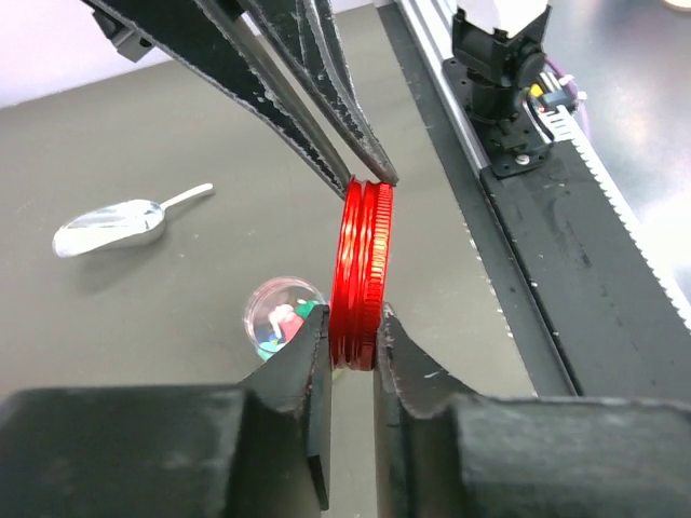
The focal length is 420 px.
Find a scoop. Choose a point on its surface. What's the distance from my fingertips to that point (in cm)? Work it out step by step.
Where the fingertips would meet: at (353, 314), depth: about 14.9 cm
Scoop: at (135, 221), depth: about 48.7 cm
Forward = object depth - fingertip depth = 48.7 - 14.9 = 33.8 cm
Right of the fingertips: about -25.1 cm
Down from the fingertips: about -6.3 cm
Total distance = sqrt(forward^2 + right^2 + down^2) = sqrt(33.8^2 + (-25.1)^2 + (-6.3)^2) = 42.6 cm
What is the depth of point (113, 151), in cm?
58.1
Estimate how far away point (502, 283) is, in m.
0.443
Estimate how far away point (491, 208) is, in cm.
48.1
